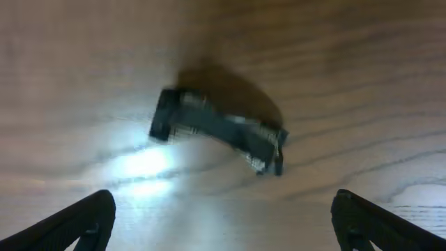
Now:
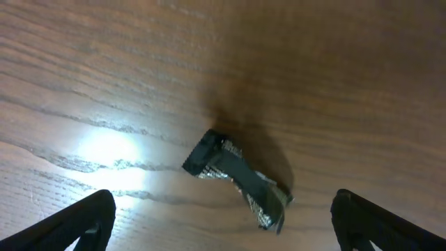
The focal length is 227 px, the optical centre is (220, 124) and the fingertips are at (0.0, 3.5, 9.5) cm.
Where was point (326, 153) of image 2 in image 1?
[306, 72]
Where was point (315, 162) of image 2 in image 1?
[297, 86]
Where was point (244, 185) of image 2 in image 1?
[217, 134]
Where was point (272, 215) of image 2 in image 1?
[262, 157]
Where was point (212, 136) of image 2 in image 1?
[168, 95]
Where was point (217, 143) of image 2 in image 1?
[175, 102]
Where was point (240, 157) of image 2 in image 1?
[201, 107]
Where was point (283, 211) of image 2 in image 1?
[278, 149]
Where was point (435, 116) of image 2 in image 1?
out of view
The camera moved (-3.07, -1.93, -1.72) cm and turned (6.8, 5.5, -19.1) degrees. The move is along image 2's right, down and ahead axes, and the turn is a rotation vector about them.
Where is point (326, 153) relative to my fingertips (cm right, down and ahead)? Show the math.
Same point in image 1: (306, 72)
Lens distortion: small
With the camera's turn undone = (306, 72) rotated by (-6.8, -5.5, 19.1) degrees = (289, 126)
Parallax in x = 289 - 326 = -37 px
Pixels from centre = 289 - 220 = 69 px
Depth = (focal length * move right - pixels from centre * move ahead) / parallax = (227 * (-3.07) - 69 * (-1.72)) / (-37) = (-696.89 - (-118.68)) / (-37) = -578.21 / (-37) = 15.6 cm
Right of the camera = (x - centre x) * depth / focal length = (326 - 220) * 15.6 / 227 = 7.3 cm
Down from the camera = (y - centre y) * depth / focal length = (153 - 124) * 15.6 / 227 = 2.0 cm
Offset = (right, down, depth) - fingertips = (7.3, 2.0, 15.6) - (0.0, 3.5, 9.5) = (7.3, -1.5, 6.1) cm
Between the fingers? no
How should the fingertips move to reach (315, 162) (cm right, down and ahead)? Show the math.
Same point in image 1: (297, 86)
Lens distortion: small
With the camera's turn undone = (297, 86) rotated by (-6.8, -5.5, 19.1) degrees = (277, 136)
Parallax in x = 277 - 315 = -38 px
Pixels from centre = 277 - 220 = 57 px
Depth = (focal length * move right - pixels from centre * move ahead) / parallax = (227 * (-3.07) - 57 * (-1.72)) / (-38) = (-696.89 - (-98.04)) / (-38) = -598.85 / (-38) = 15.8 cm
Right of the camera = (x - centre x) * depth / focal length = (315 - 220) * 15.8 / 227 = 6.6 cm
Down from the camera = (y - centre y) * depth / focal length = (162 - 124) * 15.8 / 227 = 2.6 cm
Offset = (right, down, depth) - fingertips = (6.6, 2.6, 15.8) - (0.0, 3.5, 9.5) = (6.6, -0.9, 6.3) cm
Between the fingers? no
